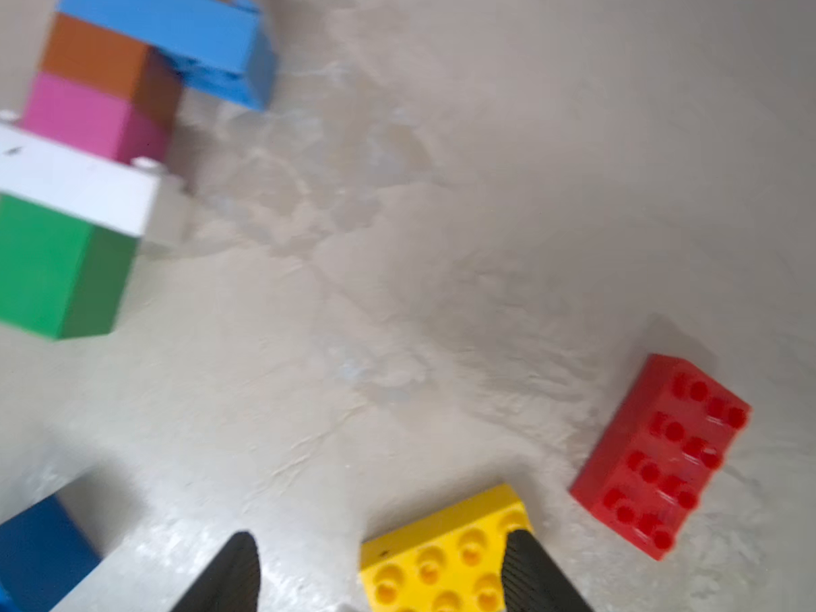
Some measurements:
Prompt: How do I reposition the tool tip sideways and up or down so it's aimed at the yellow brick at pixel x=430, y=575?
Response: Correction is 1.7 centimeters right and 6.5 centimeters down.

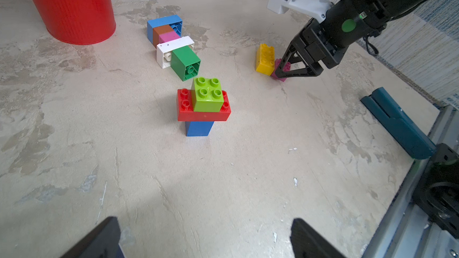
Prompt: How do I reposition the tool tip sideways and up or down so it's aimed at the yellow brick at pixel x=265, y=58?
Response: Correction is 11.1 centimeters right and 4.0 centimeters up.

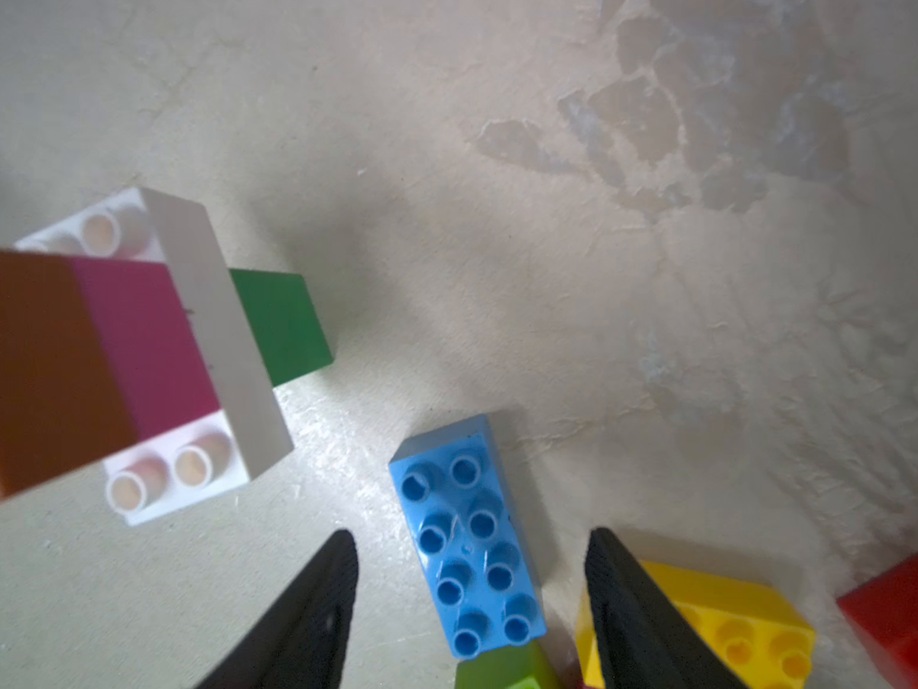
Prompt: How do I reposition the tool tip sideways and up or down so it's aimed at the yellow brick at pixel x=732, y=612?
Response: Correction is 7.9 centimeters right and 3.9 centimeters down.

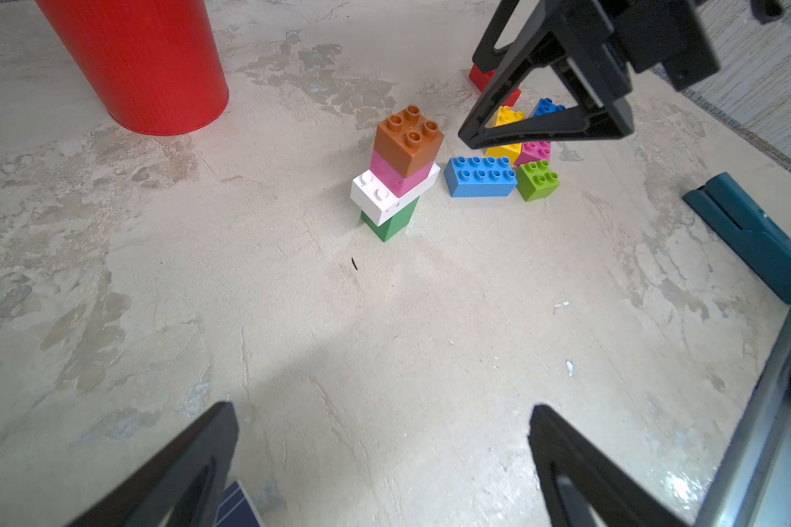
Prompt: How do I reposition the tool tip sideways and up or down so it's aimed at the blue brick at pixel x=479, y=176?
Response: Correction is 8.6 centimeters right and 1.3 centimeters up.

